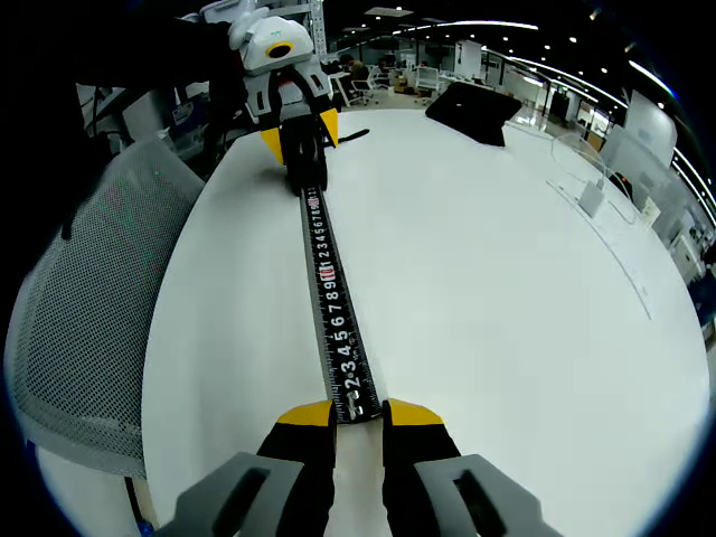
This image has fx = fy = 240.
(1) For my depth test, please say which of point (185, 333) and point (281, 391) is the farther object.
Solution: point (185, 333)
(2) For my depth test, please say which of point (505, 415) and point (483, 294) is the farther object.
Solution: point (483, 294)
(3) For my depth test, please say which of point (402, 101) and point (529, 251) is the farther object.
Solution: point (402, 101)
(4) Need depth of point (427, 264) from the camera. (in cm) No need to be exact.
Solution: 19
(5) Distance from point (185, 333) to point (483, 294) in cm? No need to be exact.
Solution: 25
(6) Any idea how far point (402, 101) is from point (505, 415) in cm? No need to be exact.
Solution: 427
